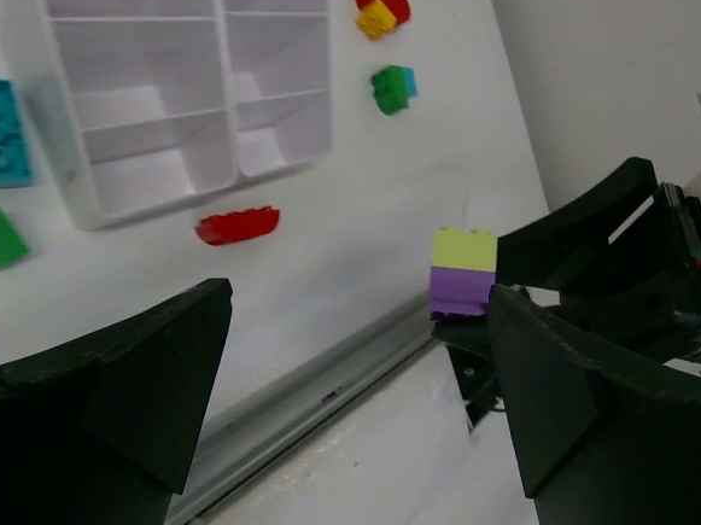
<question>Quick check: fingertips to the red lego at <237, 225>, along the approach axis, how far?
A: 16.2 cm B: 43.1 cm C: 26.4 cm D: 70.5 cm</question>
<answer>A</answer>
<question>How far are the gripper fingertips from the teal lego at <4, 133>?
A: 14.5 cm B: 27.3 cm C: 7.7 cm</question>
<answer>B</answer>
<question>How far forward along the approach axis does the containers at <169, 79> sit relative to the gripper's fingertips?
A: 22.9 cm B: 15.8 cm</question>
<answer>A</answer>
<question>Which way to the red lego at <237, 225> from the tool tip, left or right?
A: left B: right</question>
<answer>A</answer>
<question>Left/right offset of the containers at <169, 79> with respect to the end effector?
A: 14.8 cm to the right B: 14.8 cm to the left</question>
<answer>B</answer>
